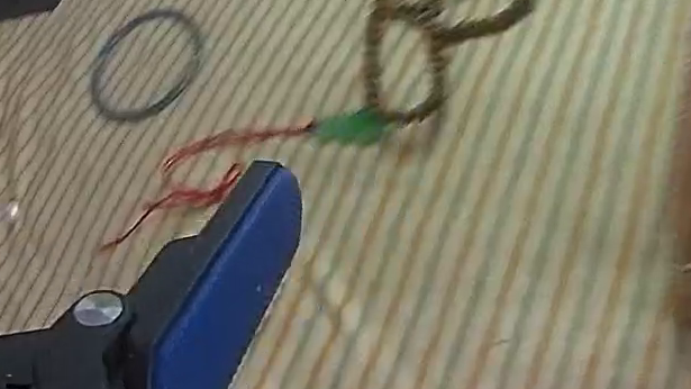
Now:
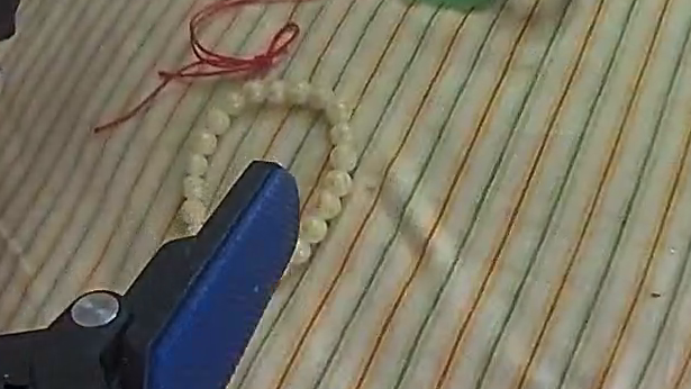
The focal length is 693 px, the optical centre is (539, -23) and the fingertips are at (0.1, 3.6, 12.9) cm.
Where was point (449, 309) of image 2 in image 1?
[358, 358]
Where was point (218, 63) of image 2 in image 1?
[187, 195]
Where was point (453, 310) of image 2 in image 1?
[361, 359]
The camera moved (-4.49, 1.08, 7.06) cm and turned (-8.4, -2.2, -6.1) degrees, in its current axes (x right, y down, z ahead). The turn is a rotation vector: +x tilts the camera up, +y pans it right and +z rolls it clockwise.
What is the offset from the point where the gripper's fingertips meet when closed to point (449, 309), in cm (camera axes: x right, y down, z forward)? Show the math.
Match in image 1: (358, 358)
Lens distortion: too large to triangulate
Depth by eye: about 16.1 cm
Right of the camera: about -2.3 cm
Down from the camera: about 8.4 cm
Offset = (right, down, depth) - fingertips = (-2.3, 8.4, 16.1) - (0.1, 3.6, 12.9) = (-2.4, 4.8, 3.2) cm
Is that point where the fingertips would close? no
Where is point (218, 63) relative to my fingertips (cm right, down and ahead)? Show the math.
Match in image 1: (187, 195)
Lens distortion: too large to triangulate
Depth by eye: about 20.1 cm
Right of the camera: about -10.1 cm
Down from the camera: about 2.7 cm
Offset = (right, down, depth) - fingertips = (-10.1, 2.7, 20.1) - (0.1, 3.6, 12.9) = (-10.2, -0.9, 7.2) cm
Is that point where the fingertips would close? no
